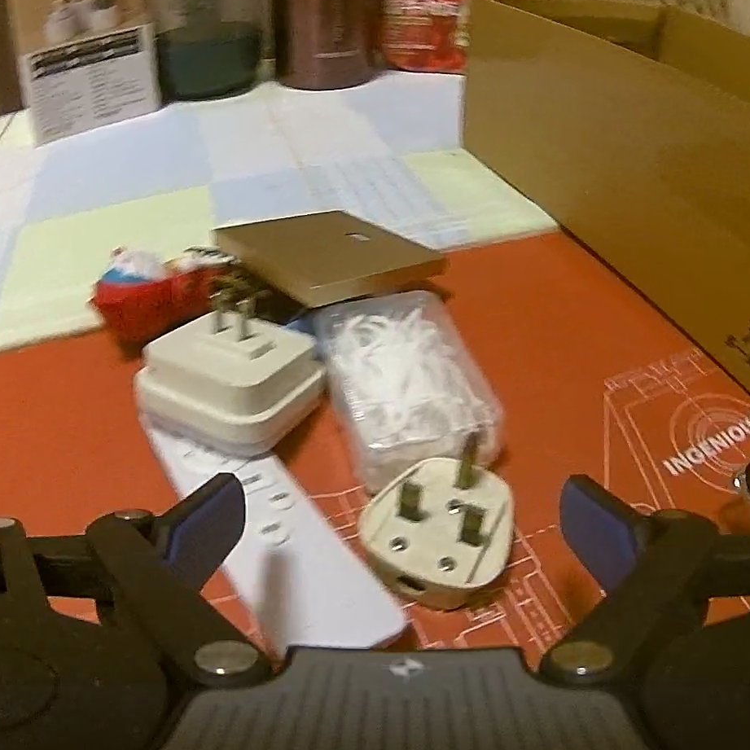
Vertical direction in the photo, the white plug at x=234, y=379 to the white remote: down.
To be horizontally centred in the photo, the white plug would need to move right.
